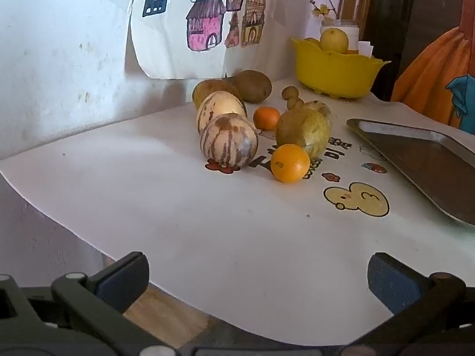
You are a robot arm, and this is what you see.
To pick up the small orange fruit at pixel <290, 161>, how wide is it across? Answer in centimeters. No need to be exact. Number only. 3
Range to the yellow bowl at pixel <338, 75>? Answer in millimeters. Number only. 642
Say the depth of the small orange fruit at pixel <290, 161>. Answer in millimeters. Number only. 288
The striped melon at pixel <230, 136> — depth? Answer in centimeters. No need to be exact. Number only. 29
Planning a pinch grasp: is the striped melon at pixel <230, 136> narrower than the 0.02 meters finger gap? No
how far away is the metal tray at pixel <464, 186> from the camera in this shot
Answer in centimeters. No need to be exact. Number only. 37
